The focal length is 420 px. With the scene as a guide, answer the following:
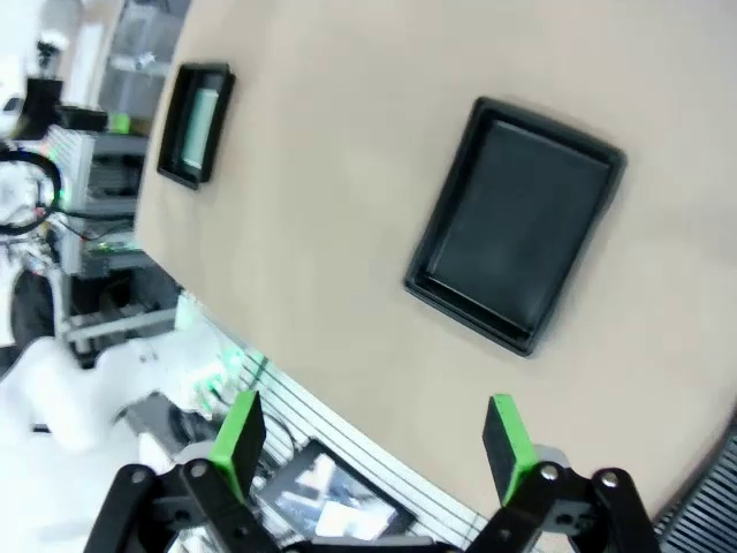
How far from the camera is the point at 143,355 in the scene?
2.270 feet

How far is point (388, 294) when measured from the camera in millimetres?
434

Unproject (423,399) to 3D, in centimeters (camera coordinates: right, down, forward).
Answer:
(5.9, 11.8, 42.7)

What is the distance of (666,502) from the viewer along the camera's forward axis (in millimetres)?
289

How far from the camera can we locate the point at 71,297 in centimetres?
210.3

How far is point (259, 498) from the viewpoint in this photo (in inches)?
24.82

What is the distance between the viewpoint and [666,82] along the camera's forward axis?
0.252 meters

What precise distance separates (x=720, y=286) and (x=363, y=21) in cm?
44.9

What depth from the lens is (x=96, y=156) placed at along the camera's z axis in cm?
182.4

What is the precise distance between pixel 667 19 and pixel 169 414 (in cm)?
118.8

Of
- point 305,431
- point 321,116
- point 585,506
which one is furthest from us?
point 305,431

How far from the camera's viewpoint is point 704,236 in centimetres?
25.8

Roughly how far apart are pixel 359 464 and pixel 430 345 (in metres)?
0.358

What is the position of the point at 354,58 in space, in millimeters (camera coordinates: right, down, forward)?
(-15, -258, 414)

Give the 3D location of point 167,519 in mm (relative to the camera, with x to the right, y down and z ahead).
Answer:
(-52, 59, 86)

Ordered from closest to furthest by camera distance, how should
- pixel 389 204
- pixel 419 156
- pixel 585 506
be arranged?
1. pixel 585 506
2. pixel 419 156
3. pixel 389 204

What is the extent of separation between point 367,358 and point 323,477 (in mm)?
326

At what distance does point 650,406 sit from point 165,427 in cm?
106.8

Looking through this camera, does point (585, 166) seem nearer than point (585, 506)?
No

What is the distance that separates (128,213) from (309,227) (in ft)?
4.852

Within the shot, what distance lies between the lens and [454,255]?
0.385 m

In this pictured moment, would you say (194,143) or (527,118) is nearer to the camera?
(527,118)

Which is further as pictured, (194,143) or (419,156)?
(194,143)
